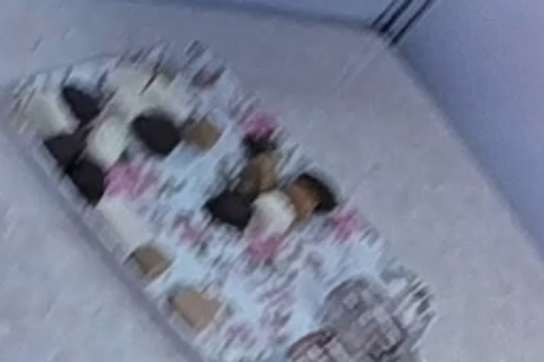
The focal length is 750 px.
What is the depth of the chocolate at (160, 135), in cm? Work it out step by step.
Real span ≈ 3.5 cm
Edge pixels: (139, 114), (175, 150)
Span in pixels = √((175 - 139)² + (150 - 114)²) = 51 px
Distance from the camera = focal length × real span / span in pixels = 750 × 3.5 / 51 = 51.5 cm
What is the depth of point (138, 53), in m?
0.563
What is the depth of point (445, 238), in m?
0.670
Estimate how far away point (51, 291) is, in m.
0.394
